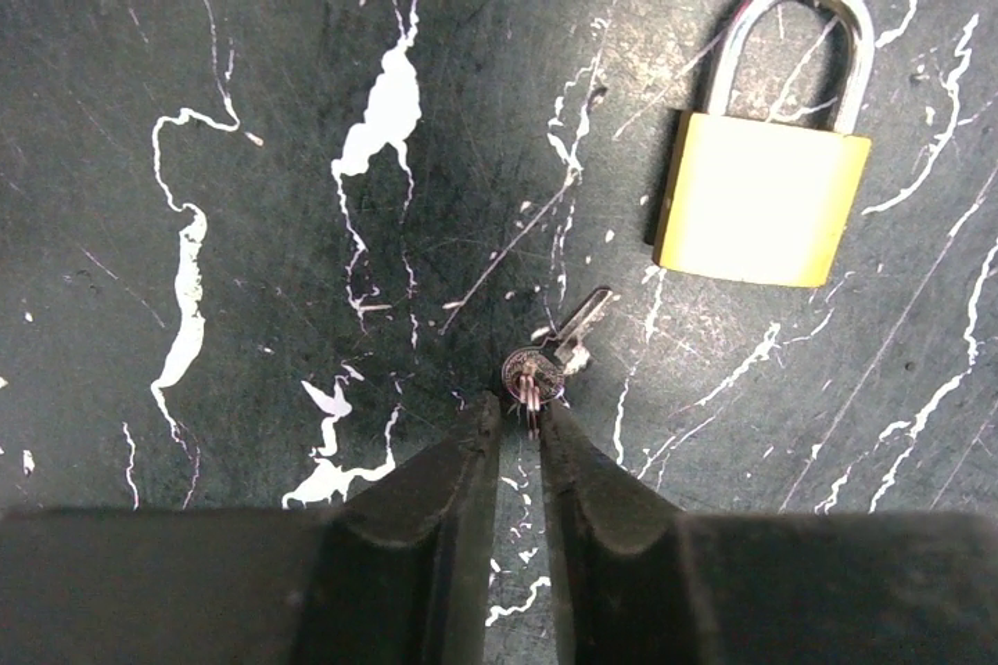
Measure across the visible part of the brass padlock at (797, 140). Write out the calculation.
Physical span: about 3.7 cm
Opposite edges: (682, 118), (867, 154)
Apparent span = sqrt((867 - 682)^2 + (154 - 118)^2) = 188 px
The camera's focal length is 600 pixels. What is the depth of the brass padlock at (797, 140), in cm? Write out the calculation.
Depth = focal length * physical span / apparent span = 600 * 3.7 / 188 = 11.8 cm
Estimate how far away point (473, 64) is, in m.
0.118
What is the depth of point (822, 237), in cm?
12.0
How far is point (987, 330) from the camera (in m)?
0.142
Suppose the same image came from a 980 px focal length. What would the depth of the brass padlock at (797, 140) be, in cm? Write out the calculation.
Depth = focal length * physical span / apparent span = 980 * 3.7 / 188 = 19.3 cm
